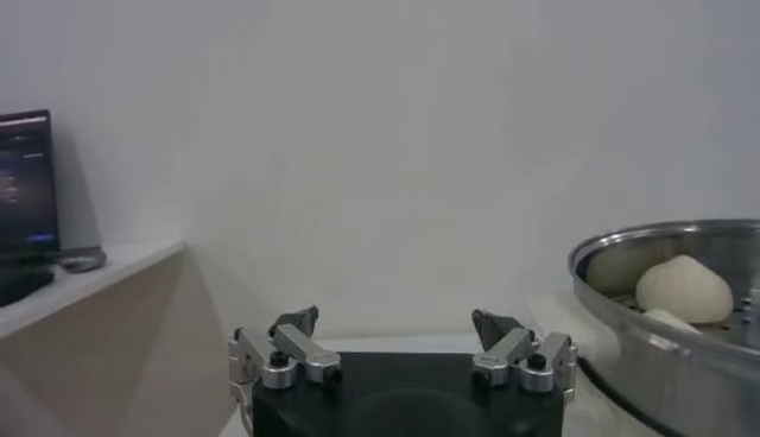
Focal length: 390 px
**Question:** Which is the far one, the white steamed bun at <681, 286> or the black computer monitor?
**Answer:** The black computer monitor

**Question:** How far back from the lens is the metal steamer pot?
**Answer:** 21.6 cm

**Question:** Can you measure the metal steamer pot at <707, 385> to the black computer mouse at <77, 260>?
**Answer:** 73.8 cm

